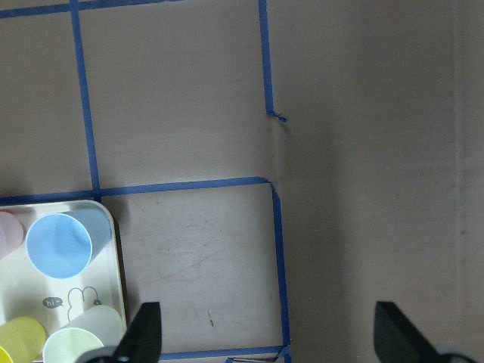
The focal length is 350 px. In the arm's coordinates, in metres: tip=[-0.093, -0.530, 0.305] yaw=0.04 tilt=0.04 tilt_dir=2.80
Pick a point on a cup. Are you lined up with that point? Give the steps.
Cup: at (63, 241)
Going straight down, the gripper lands at: (261, 204)
Error right in the image ~ -0.246 m
Error up in the image ~ -0.037 m
Image right, in the arm's axes = (cos(yaw), sin(yaw)) = (cos(0.04), sin(0.04)) = (0.999, 0.040)
Image up, in the arm's axes = (-sin(yaw), cos(yaw)) = (-0.040, 0.999)
Move = error right * image right + error up * image up = -0.246 * (0.999, 0.040) + (-0.037) * (-0.040, 0.999) = (-0.244, -0.047) m
Target = tip + move = (-0.093, -0.530) + (-0.244, -0.047) = (-0.337, -0.577) m
Length of the move = sqrt((-0.244)**2 + (-0.047)**2) = 0.248 m
Lined up (within 0.02 m)? 0.248 >= 0.02, so no
